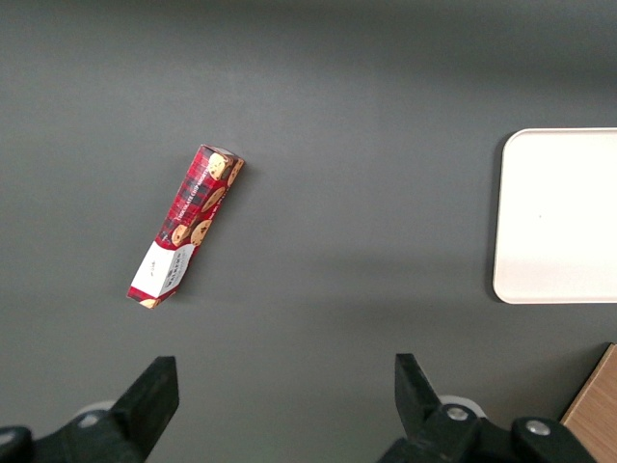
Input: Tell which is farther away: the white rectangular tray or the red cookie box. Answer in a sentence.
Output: That's the white rectangular tray.
